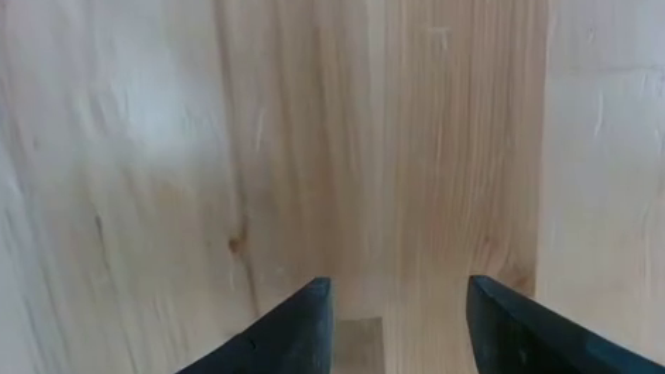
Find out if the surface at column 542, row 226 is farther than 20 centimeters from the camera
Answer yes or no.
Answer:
No.
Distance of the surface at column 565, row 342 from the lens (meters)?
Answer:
0.067 meters.
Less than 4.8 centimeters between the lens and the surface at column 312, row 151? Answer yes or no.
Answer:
No.
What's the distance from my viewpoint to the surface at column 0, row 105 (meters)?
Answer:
0.103 meters.
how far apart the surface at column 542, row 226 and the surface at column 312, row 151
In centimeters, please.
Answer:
6.5 centimeters.
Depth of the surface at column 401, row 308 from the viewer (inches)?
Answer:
4.7 inches.
